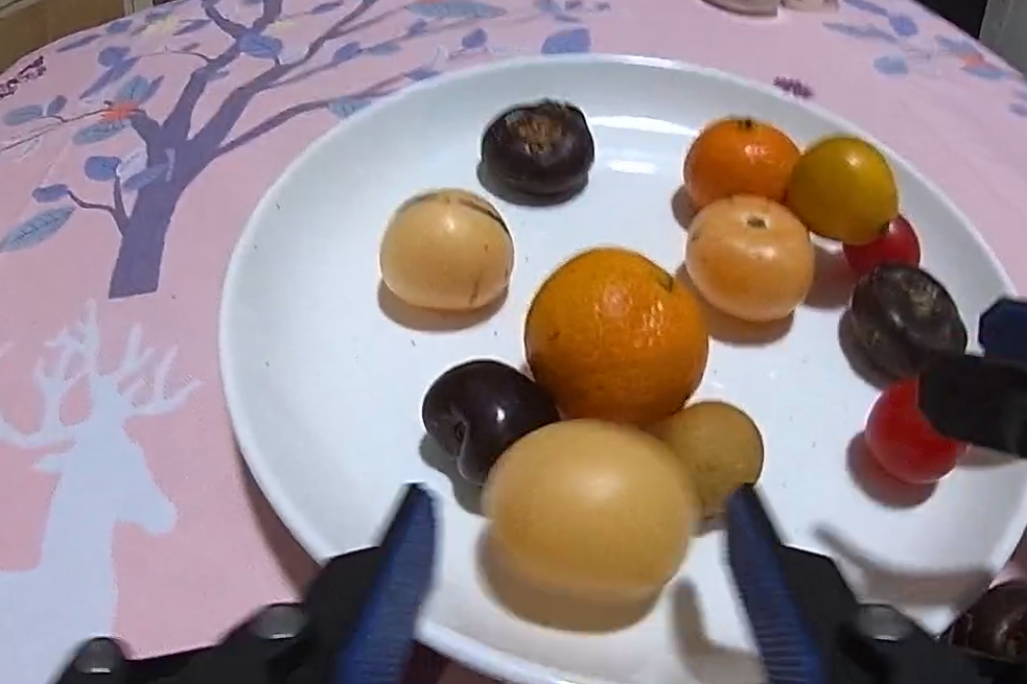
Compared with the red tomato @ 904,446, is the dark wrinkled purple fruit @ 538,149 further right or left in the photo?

Left.

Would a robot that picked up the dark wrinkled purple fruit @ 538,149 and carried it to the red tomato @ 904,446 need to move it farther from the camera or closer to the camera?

Closer.

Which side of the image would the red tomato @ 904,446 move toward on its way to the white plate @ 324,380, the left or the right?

Left.

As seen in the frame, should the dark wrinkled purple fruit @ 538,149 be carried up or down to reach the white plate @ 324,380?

Down.

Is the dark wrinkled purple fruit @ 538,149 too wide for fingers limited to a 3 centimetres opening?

Yes.

